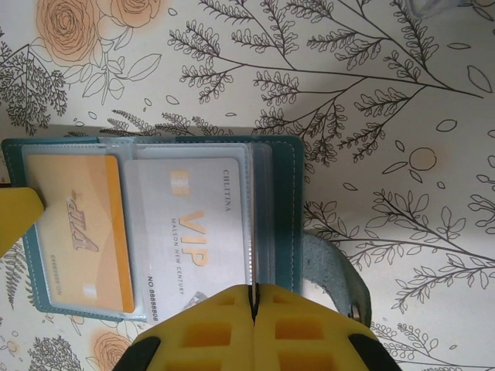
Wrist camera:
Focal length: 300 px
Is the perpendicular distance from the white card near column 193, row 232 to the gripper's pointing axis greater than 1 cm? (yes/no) yes
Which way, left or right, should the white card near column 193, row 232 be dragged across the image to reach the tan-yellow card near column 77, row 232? left
